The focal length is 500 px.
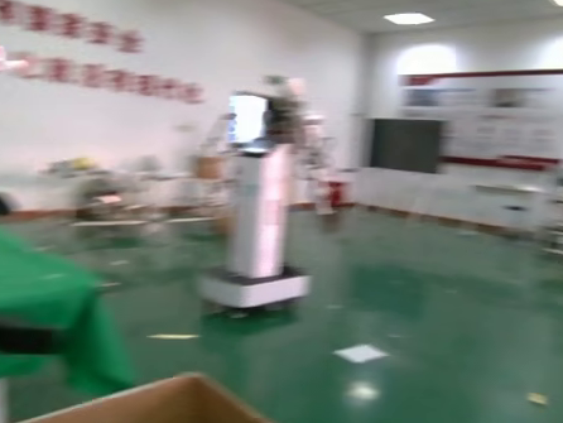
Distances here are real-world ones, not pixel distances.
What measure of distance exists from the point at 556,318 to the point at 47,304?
350.5 cm

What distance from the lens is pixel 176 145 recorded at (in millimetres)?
6038

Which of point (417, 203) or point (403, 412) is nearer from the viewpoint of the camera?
point (403, 412)

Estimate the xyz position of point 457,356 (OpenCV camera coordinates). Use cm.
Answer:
(103.5, 85.3, 282.7)

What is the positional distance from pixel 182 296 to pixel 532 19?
5.479m

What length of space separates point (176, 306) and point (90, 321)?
1978mm

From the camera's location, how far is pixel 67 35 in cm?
521.2

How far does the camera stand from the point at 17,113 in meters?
5.008

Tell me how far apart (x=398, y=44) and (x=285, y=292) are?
17.314 feet

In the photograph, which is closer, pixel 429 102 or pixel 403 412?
pixel 403 412

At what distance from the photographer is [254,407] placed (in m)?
2.185

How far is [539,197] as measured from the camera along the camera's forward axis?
6.014 metres

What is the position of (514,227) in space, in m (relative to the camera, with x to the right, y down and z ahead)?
(2.969, 0.209, 6.195)

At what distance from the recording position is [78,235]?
522.4 cm

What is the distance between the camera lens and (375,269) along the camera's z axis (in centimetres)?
463.4

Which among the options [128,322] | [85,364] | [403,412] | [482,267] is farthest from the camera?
[482,267]

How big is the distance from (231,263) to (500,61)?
16.246 feet

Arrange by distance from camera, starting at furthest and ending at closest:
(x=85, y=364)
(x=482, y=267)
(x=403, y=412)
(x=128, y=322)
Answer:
(x=482, y=267), (x=128, y=322), (x=403, y=412), (x=85, y=364)

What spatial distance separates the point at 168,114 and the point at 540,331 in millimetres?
4543

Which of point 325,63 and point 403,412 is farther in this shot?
point 325,63

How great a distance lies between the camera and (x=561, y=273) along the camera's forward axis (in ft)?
15.955

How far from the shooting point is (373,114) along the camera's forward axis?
24.954 feet

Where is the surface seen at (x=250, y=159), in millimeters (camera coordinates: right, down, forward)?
(-195, -327, 3193)
